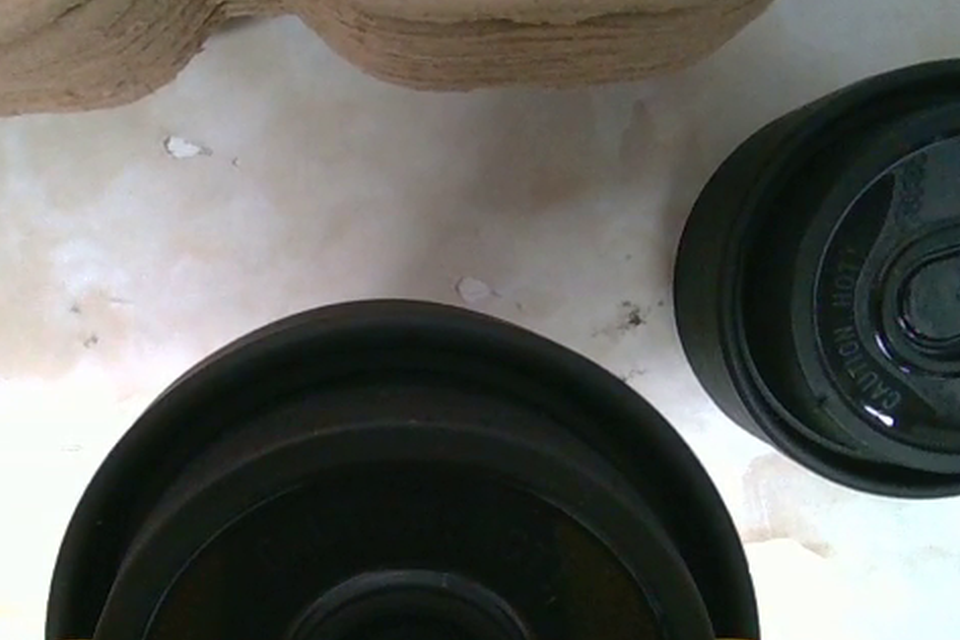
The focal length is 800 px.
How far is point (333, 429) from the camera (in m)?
0.08
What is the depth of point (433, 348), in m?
0.09
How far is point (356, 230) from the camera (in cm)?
20.1
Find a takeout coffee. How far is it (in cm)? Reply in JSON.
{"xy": [400, 604], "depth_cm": 8.0}
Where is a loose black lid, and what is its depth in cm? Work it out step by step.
Location: (887, 277)
Endpoints: (861, 82), (861, 488)
Span in pixels = 488 - 82 = 406 px
True span ≈ 8.3 cm
Depth = focal length × true span / span in pixels = 800 × 8.3 / 406 = 16.4 cm
